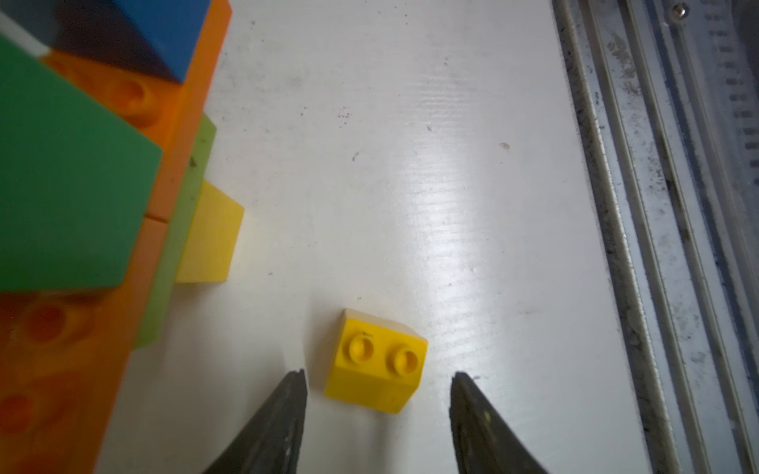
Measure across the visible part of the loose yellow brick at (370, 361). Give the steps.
Actual size ≈ 3.2 cm
Edges: (334, 352), (421, 375)
Size in pixels = √((421 − 334)² + (375 − 352)²) = 90 px
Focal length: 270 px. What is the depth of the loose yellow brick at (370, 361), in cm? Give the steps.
Distance from the camera = focal length × actual size / size in pixels = 270 × 3.2 / 90 = 9.6 cm
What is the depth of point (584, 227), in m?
0.148
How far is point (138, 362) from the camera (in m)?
0.106
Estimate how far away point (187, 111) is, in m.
0.068
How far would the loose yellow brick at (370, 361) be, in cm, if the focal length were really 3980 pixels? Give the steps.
Distance from the camera = focal length × actual size / size in pixels = 3980 × 3.2 / 90 = 141.5 cm
